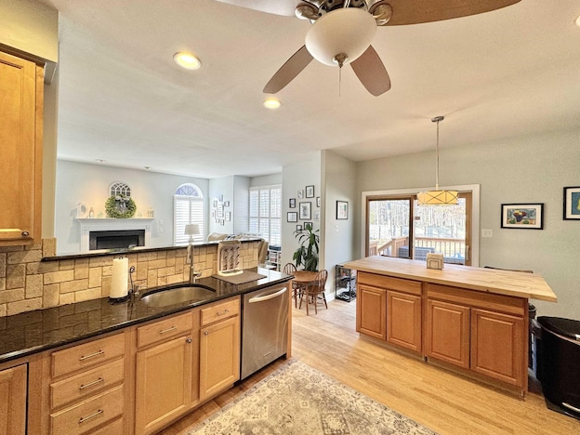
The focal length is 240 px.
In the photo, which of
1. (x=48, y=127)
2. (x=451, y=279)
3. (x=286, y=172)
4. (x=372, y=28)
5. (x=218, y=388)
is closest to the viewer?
(x=372, y=28)

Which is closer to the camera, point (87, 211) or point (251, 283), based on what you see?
point (251, 283)

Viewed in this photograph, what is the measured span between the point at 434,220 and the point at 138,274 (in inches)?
181

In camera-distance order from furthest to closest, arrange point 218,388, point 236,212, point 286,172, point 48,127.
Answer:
1. point 236,212
2. point 286,172
3. point 218,388
4. point 48,127

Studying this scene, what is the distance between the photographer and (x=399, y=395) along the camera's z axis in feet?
6.90

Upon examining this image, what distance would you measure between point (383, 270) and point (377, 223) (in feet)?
8.14

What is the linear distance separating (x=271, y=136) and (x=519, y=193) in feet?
12.5

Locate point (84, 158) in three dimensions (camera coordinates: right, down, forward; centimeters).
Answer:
(-457, -131, 529)

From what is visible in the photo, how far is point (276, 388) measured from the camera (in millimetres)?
2151

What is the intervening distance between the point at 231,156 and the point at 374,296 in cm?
378

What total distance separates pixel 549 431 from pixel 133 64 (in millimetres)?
4220

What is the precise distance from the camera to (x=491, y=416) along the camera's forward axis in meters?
1.88

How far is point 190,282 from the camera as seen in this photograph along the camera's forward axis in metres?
2.22

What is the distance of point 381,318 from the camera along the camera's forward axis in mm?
2822

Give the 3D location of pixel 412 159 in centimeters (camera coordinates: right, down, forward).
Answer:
(233, -111, 455)

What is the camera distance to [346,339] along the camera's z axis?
3.04m

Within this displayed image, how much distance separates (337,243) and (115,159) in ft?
17.1

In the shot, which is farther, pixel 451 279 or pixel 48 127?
pixel 451 279

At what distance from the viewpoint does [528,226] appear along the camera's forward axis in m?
3.51

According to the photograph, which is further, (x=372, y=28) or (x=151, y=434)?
(x=151, y=434)

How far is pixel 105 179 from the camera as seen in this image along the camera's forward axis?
607 centimetres

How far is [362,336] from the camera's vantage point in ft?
10.1

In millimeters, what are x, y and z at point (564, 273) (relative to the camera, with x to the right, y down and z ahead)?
(3722, 760, 3254)
